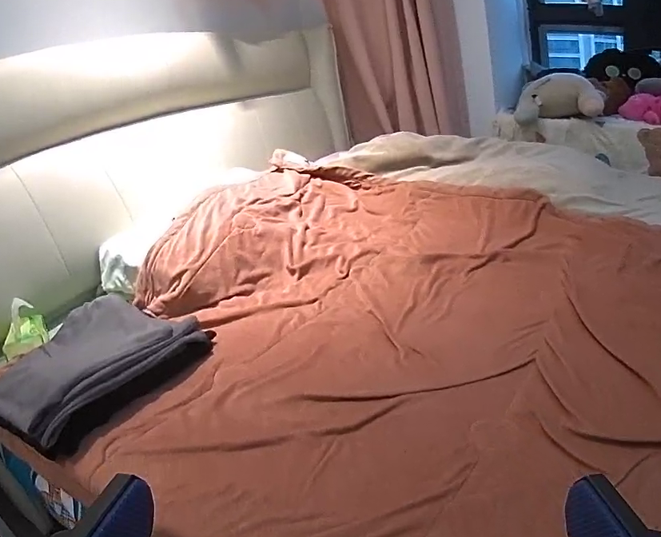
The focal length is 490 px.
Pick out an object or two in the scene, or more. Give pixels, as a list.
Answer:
- bed [446, 404]

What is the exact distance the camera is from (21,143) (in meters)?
1.081

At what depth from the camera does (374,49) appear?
185.4cm

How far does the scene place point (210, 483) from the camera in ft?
1.498

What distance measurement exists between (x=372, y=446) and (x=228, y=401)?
18.8 centimetres

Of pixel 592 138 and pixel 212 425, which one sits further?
pixel 592 138

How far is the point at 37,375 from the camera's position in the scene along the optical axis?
0.615 metres

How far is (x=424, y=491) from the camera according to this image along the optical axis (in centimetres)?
39.9

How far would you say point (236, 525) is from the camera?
15.94 inches

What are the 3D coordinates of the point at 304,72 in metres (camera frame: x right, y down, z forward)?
(-0.112, -0.815, 2.030)

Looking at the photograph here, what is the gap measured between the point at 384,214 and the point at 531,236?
306 mm

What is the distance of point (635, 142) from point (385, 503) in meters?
1.292

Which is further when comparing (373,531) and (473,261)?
(473,261)

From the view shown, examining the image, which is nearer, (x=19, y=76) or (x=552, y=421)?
(x=552, y=421)

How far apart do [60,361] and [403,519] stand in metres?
0.505

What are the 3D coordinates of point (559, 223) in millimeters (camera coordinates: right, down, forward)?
(408, -91, 864)

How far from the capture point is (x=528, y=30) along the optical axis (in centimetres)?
186.8

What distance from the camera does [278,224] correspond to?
1016 mm
